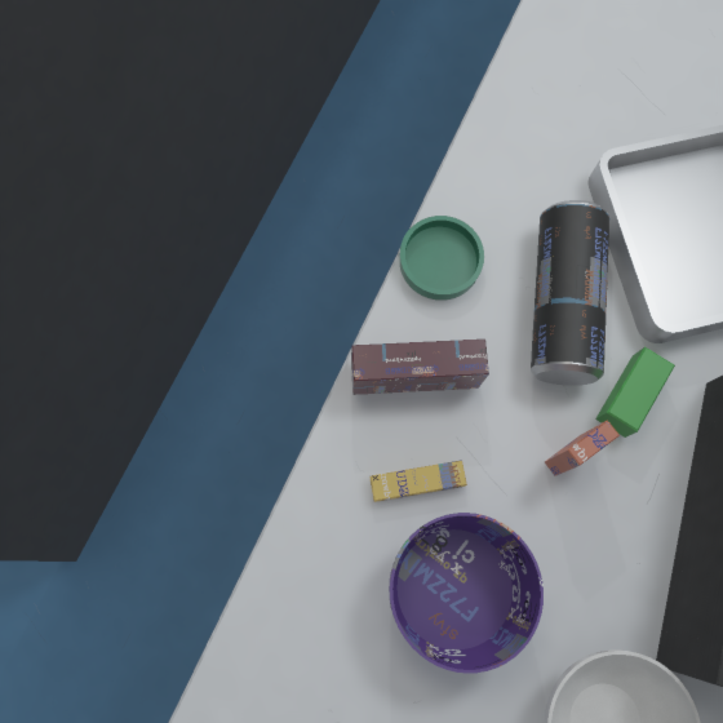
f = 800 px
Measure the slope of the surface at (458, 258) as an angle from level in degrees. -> 0
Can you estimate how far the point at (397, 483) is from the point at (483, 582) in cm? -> 9
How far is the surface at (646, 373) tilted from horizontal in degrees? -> 0
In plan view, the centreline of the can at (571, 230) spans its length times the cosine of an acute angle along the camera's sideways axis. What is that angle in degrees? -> 84
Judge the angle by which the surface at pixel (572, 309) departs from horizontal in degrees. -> 11
